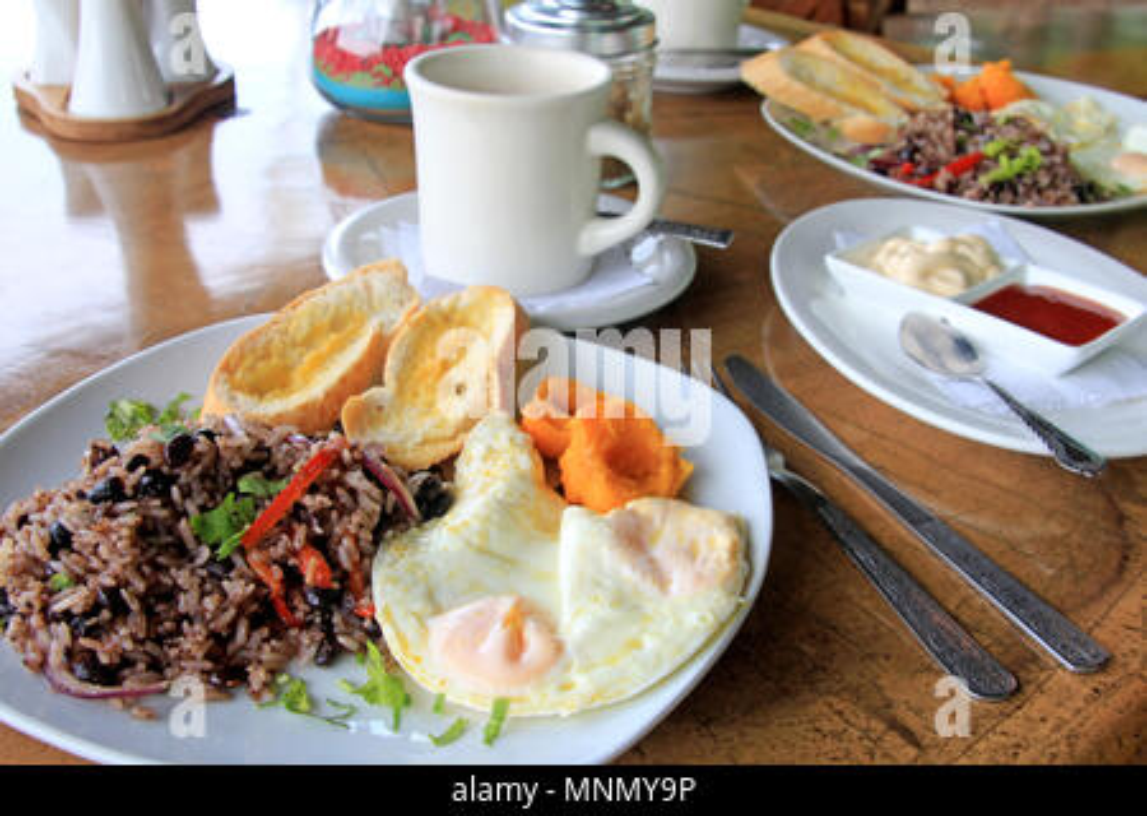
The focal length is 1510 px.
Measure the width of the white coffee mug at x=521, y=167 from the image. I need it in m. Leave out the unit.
0.09
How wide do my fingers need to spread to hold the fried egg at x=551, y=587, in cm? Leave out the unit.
11
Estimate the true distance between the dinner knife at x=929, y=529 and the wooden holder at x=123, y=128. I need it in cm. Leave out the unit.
50
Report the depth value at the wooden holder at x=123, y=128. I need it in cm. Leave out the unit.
81
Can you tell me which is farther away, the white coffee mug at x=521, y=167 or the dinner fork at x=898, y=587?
white coffee mug
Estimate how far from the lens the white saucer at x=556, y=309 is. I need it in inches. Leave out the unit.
24
